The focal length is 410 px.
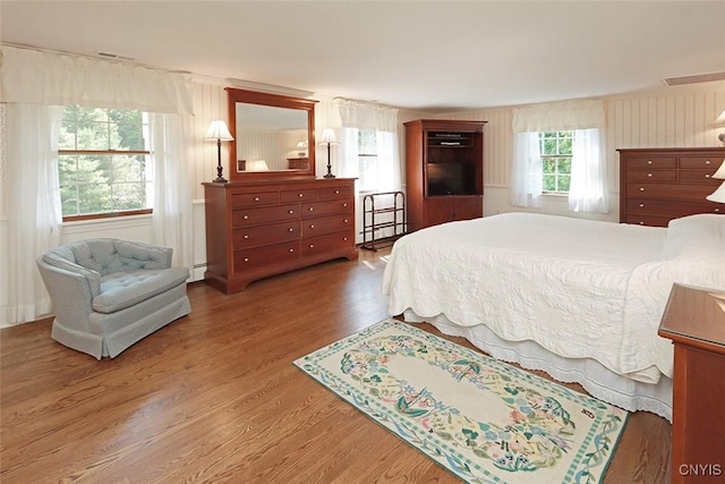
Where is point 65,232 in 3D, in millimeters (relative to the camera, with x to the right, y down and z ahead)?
(-2639, -80, 3662)

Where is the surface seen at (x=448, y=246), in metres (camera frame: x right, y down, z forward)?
(0.61, 0.03, 2.96)

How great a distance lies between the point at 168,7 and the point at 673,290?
3.03m

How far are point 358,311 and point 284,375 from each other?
1185 mm

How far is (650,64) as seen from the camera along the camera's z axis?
12.9 feet

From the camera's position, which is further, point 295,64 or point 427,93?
point 427,93

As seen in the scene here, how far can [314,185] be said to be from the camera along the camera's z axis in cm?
495

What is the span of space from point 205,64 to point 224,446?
3.35 metres

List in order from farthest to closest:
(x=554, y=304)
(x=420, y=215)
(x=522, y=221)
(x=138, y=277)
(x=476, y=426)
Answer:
(x=420, y=215) > (x=522, y=221) > (x=138, y=277) > (x=554, y=304) > (x=476, y=426)

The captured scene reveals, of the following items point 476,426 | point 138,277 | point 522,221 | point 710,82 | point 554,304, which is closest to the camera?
point 476,426

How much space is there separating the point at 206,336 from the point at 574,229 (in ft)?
10.0

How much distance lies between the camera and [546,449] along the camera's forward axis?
5.90 ft

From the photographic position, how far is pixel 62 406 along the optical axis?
2215 mm

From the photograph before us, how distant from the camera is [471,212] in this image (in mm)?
6953

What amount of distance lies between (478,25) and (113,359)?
11.0ft

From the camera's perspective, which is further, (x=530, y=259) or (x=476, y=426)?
(x=530, y=259)

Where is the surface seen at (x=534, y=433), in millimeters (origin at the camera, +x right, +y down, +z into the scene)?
(792, 884, 1904)

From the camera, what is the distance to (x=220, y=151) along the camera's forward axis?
4.46 m

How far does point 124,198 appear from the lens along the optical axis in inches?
160

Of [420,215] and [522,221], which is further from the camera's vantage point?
[420,215]

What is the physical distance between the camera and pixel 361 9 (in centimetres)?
256

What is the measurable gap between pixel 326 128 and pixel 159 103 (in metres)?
2.12

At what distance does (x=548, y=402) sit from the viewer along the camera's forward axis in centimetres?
215
